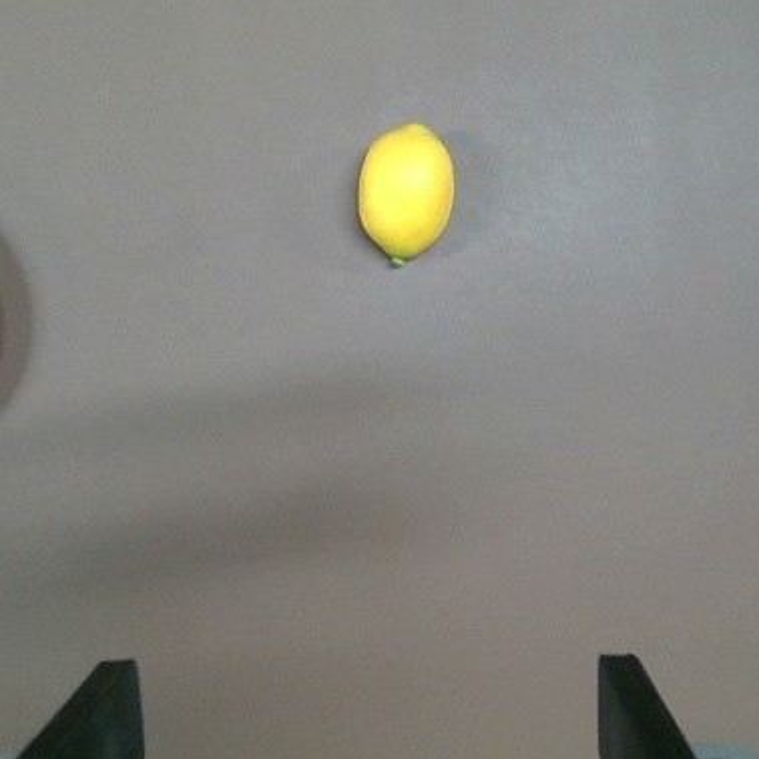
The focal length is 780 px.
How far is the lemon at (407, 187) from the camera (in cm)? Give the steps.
Physical size ≈ 8.7 cm
Endpoints: (407, 125), (407, 260)
Apparent size = 260 - 125 = 135 px
Depth = focal length · physical size / apparent size = 780 · 8.7 / 135 = 50.3 cm
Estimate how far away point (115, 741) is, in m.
0.137
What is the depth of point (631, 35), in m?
0.547
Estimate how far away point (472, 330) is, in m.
0.570
